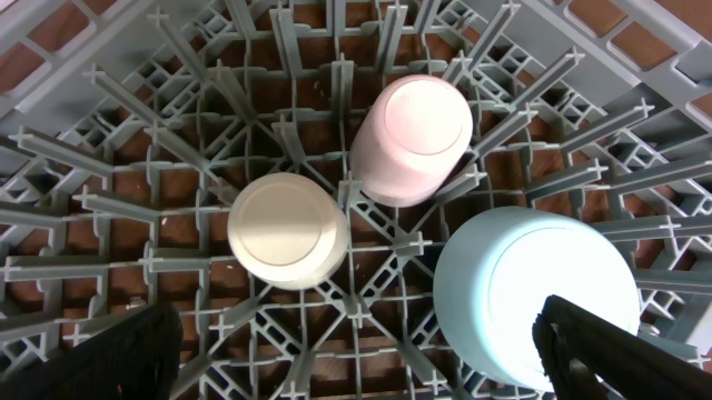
| required jaw opening for the pale pink cup at (414, 135) (cm) | 5.7 |
| viewer distance to the white cup at (287, 231) (cm) | 18.8 |
